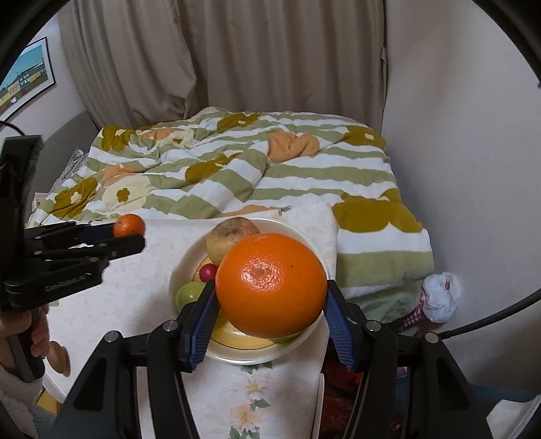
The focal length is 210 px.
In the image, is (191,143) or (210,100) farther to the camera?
(210,100)

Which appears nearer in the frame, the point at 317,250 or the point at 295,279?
the point at 295,279

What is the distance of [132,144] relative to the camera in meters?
0.90

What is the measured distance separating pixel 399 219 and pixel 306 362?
374 mm

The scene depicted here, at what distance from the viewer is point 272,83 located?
3.619 ft

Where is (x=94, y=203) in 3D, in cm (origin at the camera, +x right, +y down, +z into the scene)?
(-81.3, -8.8, 72.2)

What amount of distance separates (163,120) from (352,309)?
1562 mm

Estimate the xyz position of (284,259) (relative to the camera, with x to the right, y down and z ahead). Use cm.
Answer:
(0.7, 1.9, 9.8)

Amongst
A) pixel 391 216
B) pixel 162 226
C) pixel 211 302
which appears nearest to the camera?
pixel 211 302

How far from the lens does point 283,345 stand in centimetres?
19.5

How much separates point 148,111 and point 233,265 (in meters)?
1.53

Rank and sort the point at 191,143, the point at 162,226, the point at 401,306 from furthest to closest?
the point at 191,143, the point at 401,306, the point at 162,226

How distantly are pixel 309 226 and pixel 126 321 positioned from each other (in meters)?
0.33

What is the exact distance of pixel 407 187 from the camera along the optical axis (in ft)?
2.68

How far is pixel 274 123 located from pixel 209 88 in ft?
1.89

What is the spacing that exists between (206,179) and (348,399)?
2.905ft

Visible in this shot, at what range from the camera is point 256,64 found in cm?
101.0

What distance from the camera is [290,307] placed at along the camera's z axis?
0.09 metres

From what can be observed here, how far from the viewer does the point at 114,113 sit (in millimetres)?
1139

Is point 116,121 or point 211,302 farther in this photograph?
point 116,121

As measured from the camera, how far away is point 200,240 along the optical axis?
0.29 metres

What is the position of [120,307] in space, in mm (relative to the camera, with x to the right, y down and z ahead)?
(-243, 137, 254)

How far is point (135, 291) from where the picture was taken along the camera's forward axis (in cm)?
27.3
